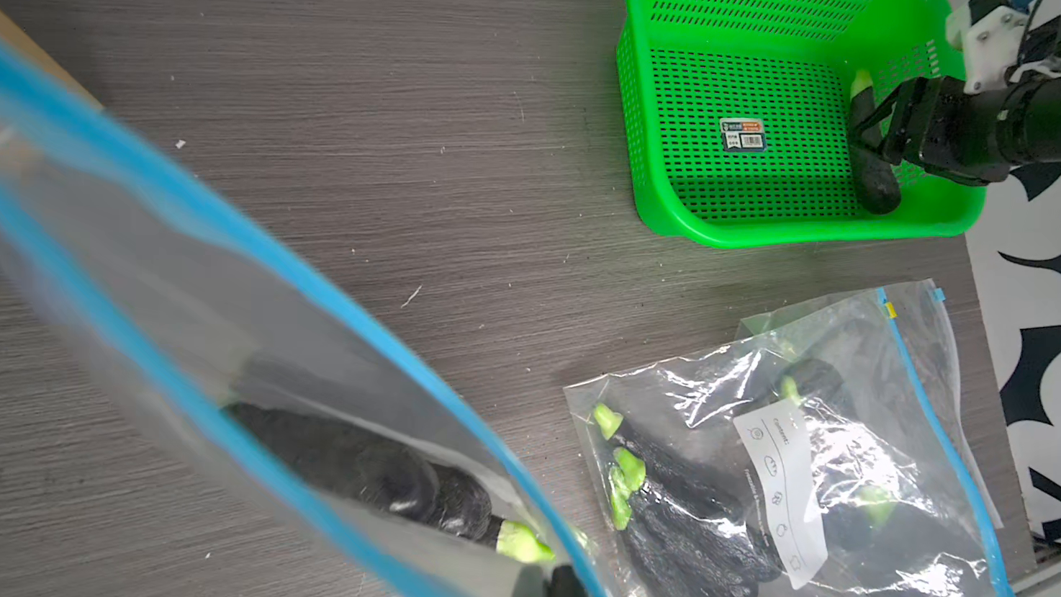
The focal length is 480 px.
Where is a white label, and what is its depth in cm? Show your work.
Position in the image: (774, 436)
Endpoints: (764, 407), (815, 573)
Apparent span = √((815 - 764)² + (573 - 407)²) = 174 px
Physical span ≈ 13.3 cm
Distance = focal length × physical span / apparent span = 480 × 13.3 / 174 = 36.7 cm
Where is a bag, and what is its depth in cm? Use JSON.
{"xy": [789, 483], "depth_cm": 38.3}
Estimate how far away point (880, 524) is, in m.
0.41
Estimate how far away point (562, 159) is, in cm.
44.9
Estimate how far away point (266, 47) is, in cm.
38.4
